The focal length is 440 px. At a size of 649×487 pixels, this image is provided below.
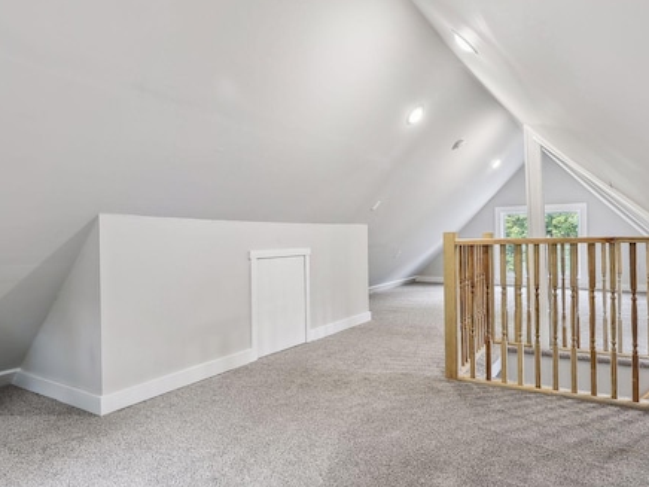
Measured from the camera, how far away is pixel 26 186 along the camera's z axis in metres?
2.16

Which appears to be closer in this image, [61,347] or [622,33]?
[622,33]

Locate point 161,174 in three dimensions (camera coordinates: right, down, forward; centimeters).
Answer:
(-92, -39, 257)

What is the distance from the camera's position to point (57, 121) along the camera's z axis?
1.97m

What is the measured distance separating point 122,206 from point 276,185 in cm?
110

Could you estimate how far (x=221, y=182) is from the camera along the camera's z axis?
2.96 meters

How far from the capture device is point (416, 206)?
568 centimetres

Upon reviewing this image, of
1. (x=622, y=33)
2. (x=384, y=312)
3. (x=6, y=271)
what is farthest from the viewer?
(x=384, y=312)

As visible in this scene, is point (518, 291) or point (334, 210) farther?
point (334, 210)

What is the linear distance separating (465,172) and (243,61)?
4264 millimetres

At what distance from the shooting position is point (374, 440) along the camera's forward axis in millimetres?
2097

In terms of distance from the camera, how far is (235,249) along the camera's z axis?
3451 millimetres

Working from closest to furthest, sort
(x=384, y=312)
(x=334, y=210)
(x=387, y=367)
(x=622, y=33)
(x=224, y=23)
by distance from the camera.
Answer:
(x=622, y=33) → (x=224, y=23) → (x=387, y=367) → (x=334, y=210) → (x=384, y=312)

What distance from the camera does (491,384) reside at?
2.77m

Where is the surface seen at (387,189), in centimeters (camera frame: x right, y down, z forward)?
(69, -58, 472)

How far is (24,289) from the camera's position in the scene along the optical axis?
2.72 metres

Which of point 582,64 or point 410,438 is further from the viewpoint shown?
point 410,438

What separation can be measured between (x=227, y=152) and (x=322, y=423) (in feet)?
5.46

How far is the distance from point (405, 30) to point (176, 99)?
1626mm

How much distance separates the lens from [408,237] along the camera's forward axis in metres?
6.53

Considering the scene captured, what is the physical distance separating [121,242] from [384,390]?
1.83 m

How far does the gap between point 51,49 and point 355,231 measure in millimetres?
3485

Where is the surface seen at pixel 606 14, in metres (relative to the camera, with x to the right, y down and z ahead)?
(0.52, -0.43, 0.78)
